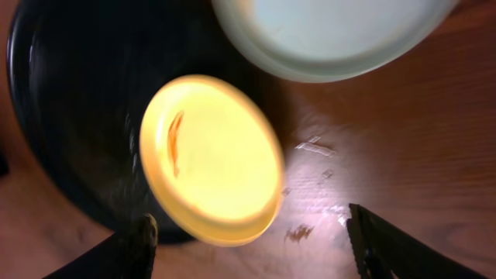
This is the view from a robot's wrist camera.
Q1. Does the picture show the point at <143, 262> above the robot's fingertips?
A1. No.

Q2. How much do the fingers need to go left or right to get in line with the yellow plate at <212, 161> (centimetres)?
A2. Just about 4.1cm to the left.

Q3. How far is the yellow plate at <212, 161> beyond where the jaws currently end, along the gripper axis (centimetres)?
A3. About 19.0cm.

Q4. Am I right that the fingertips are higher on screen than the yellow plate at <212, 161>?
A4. No.

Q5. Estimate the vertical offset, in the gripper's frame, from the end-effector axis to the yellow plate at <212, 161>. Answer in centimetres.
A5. Go 7.9cm down.

